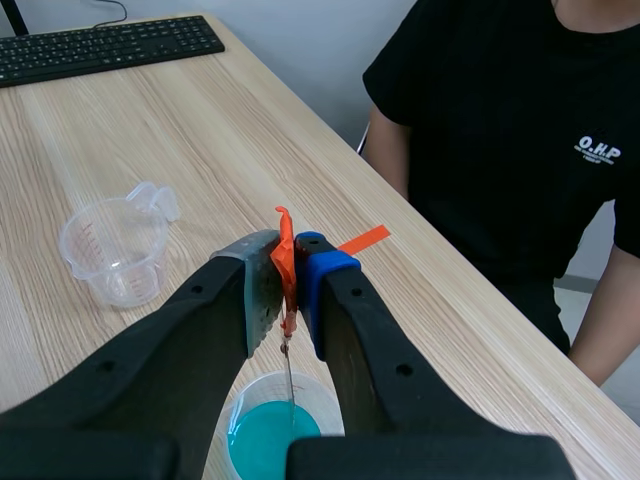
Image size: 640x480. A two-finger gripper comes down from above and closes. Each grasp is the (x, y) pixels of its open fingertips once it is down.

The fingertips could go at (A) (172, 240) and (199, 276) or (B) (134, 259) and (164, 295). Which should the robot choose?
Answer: B

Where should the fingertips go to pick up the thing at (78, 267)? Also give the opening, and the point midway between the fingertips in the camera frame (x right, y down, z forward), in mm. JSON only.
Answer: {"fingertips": [[144, 244], [180, 259]], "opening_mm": 43, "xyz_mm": [-171, 15, 409]}

